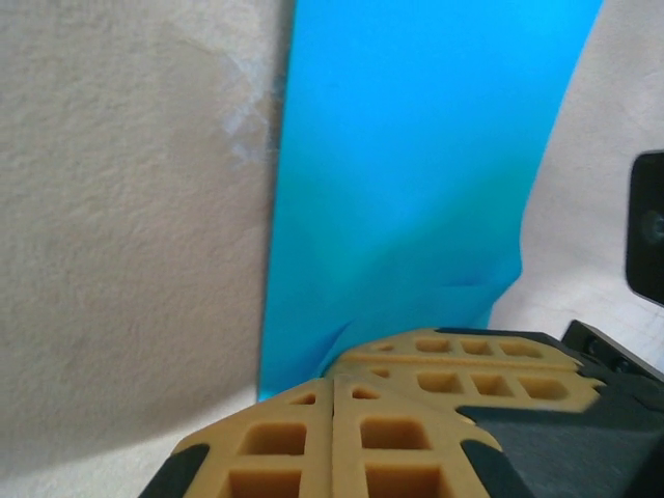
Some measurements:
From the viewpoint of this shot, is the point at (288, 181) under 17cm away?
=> yes
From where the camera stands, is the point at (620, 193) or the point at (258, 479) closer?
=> the point at (258, 479)
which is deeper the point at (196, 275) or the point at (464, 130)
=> the point at (464, 130)
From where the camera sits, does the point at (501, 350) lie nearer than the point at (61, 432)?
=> no
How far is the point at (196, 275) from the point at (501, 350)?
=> 9cm
